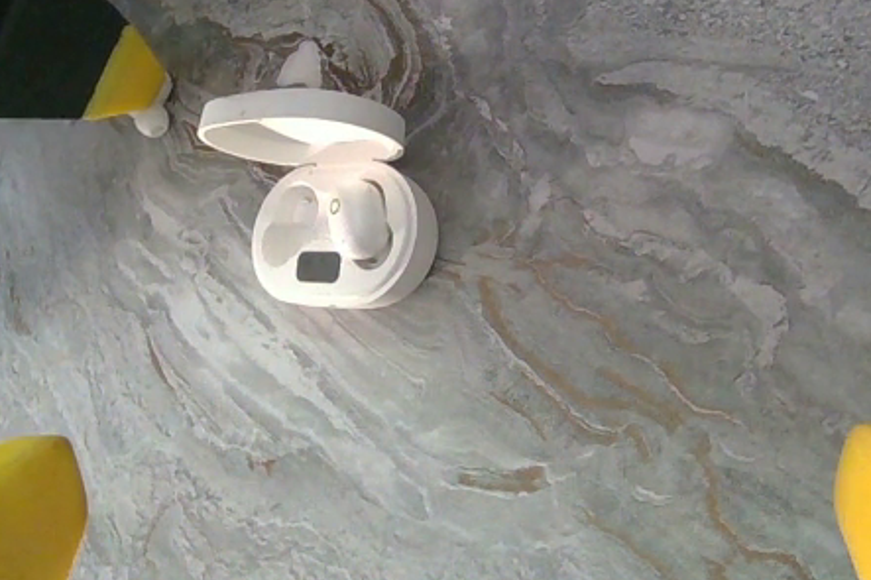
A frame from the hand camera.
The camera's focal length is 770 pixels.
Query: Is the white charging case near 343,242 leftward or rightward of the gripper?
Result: left
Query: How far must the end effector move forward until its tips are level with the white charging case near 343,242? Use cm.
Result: around 10.6 centimetres
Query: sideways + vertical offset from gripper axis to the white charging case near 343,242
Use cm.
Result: left by 2.9 centimetres and down by 3.0 centimetres
